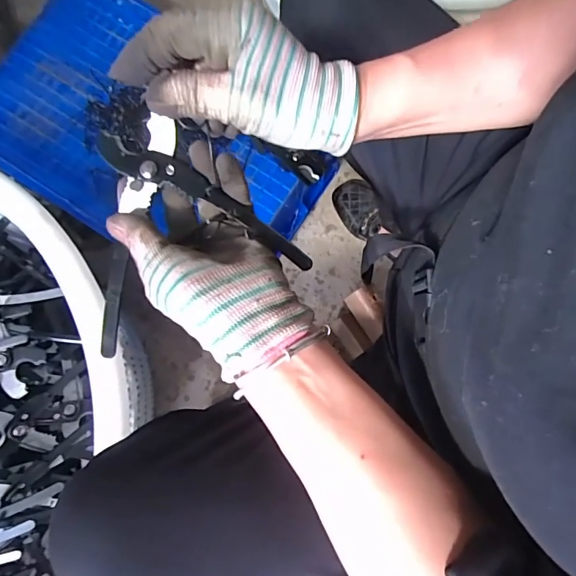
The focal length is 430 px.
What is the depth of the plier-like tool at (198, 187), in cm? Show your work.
Opposite edges: (108, 131), (108, 358)
Actual size parallel to the image plane ≈ 15.6 cm
Size in the image = 358 − 131 = 227 px
Distance = focal length × actual size / size in the image = 430 × 15.6 / 227 = 29.6 cm
